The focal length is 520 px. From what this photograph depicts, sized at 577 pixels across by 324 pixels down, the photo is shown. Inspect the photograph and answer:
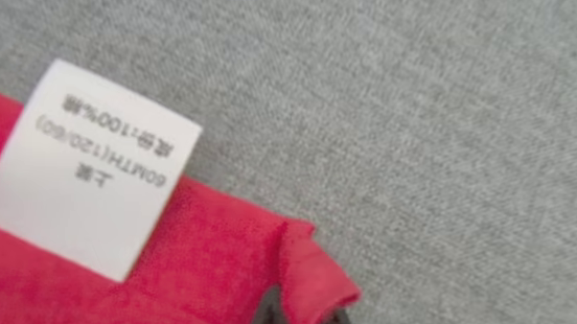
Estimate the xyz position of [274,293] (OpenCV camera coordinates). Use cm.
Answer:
(-0.3, 2.3, 8.9)

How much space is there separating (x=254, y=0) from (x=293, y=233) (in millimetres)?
52

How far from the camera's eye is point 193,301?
90mm

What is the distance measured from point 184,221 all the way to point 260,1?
0.168ft

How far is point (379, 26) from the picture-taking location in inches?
4.66

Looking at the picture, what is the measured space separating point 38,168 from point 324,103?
2.19 inches

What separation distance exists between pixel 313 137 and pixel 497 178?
0.040m

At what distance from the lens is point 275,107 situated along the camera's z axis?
0.108 meters

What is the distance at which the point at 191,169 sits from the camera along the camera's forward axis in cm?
10.1

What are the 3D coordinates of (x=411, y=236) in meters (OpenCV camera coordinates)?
(0.024, 0.015, 0.102)

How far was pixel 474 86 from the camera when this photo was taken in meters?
0.116

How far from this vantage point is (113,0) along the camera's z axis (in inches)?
4.42

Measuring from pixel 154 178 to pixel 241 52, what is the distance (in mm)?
38

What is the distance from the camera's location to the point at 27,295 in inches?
3.38

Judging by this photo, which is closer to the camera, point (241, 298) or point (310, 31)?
point (241, 298)

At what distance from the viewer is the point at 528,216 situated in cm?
10.7

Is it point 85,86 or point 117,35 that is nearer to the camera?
point 85,86

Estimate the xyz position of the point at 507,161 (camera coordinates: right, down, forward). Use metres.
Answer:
(0.046, 0.000, 0.111)

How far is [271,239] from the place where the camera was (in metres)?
0.096
